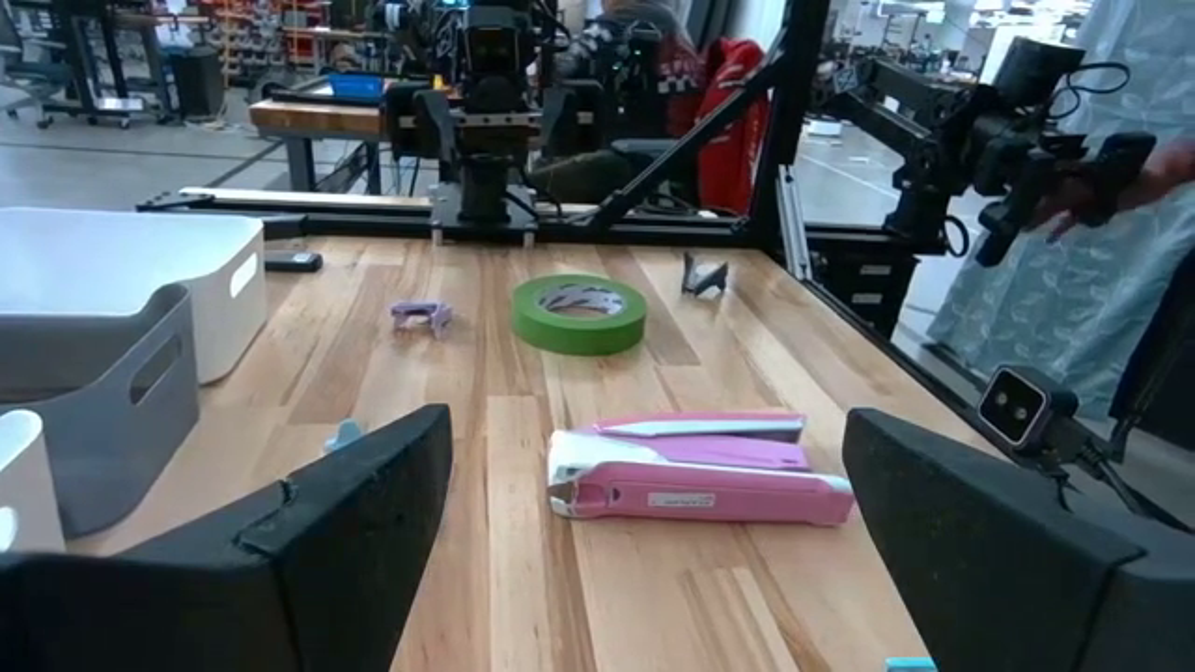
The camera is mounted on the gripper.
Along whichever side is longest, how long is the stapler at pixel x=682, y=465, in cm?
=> 15 centimetres
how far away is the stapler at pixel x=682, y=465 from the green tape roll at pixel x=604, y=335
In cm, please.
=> 20 centimetres
